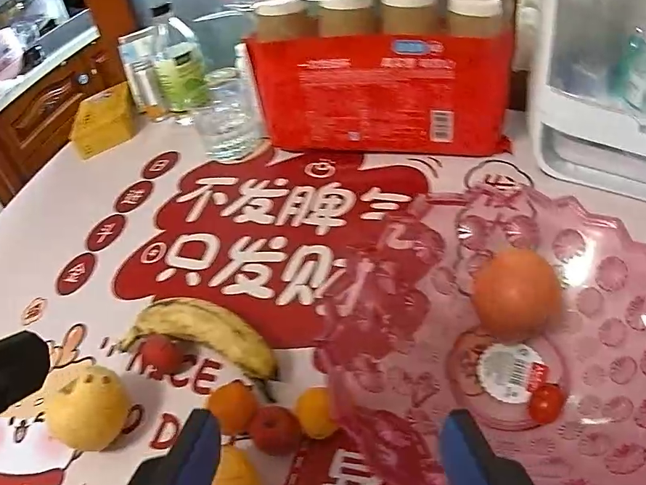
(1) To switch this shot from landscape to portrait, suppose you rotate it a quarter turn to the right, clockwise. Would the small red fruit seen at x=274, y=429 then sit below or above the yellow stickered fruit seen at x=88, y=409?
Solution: Below
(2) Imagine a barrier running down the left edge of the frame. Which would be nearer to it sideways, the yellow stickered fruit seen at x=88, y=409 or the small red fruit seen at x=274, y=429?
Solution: The yellow stickered fruit
